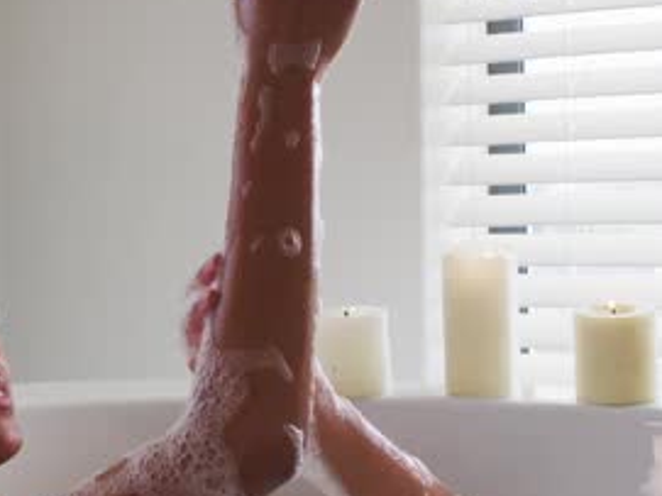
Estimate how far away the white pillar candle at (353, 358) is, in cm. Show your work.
Opposite edges: (353, 305), (353, 399)
True size ≈ 10.8 cm
Size in the image = 399 − 305 = 94 px
Focal length ≈ 1450 px
Distance = focal length × true size / size in the image = 1450 × 10.8 / 94 = 166.6 cm
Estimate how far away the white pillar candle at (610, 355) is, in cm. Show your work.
Opposite edges: (615, 302), (615, 406)
True size ≈ 11.2 cm
Size in the image = 406 − 302 = 104 px
Distance = focal length × true size / size in the image = 1450 × 11.2 / 104 = 156.2 cm
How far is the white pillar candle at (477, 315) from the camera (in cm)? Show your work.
Opposite edges: (478, 249), (477, 398)
True size ≈ 16.8 cm
Size in the image = √((478 − 477)² + (398 − 249)²) = 149 px
Distance = focal length × true size / size in the image = 1450 × 16.8 / 149 = 163.5 cm
